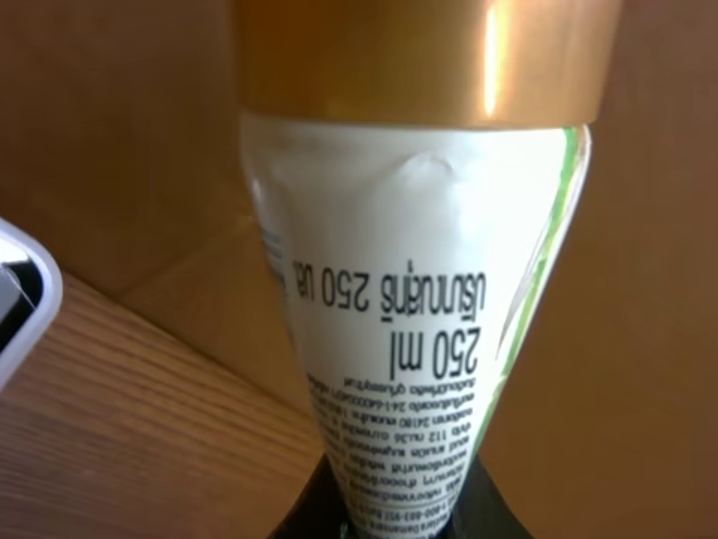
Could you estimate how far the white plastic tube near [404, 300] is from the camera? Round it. 5 cm.
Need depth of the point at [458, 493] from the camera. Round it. 6 cm.
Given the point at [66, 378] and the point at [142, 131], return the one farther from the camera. The point at [66, 378].
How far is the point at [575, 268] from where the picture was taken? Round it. 25 cm.
